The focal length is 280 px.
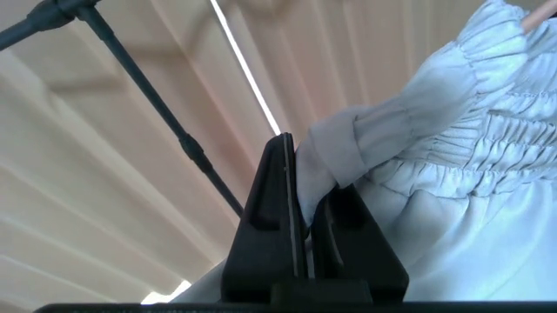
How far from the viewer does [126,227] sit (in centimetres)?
87.9

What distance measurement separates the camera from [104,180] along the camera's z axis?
735 mm

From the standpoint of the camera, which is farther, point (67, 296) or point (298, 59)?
point (67, 296)

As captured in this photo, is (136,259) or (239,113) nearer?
(239,113)

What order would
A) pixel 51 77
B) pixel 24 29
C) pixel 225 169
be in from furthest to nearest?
pixel 225 169 > pixel 51 77 > pixel 24 29

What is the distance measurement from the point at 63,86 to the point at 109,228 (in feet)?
1.55

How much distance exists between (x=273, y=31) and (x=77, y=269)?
1.02 meters

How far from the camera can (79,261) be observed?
94.1cm

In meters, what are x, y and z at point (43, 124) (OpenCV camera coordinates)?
(-0.503, -0.068, 0.609)

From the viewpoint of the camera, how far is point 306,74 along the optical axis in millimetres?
679

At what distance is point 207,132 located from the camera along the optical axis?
2.360ft

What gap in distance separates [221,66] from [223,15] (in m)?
0.10

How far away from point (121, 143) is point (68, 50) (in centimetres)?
22.5

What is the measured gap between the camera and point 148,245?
3.146 feet

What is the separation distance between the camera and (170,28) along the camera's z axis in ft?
1.75

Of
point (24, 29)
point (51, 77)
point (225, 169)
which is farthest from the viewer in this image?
point (225, 169)

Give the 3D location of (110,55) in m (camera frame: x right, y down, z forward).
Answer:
(-0.319, -0.196, 0.547)

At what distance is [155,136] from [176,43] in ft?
0.75

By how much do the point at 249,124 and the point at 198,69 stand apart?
182mm

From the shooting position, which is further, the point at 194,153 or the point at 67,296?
the point at 67,296

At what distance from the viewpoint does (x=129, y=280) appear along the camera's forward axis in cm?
107.6

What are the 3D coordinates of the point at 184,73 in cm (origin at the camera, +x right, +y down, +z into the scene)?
(-19.4, -17.6, 60.4)

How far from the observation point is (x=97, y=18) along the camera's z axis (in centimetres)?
39.9
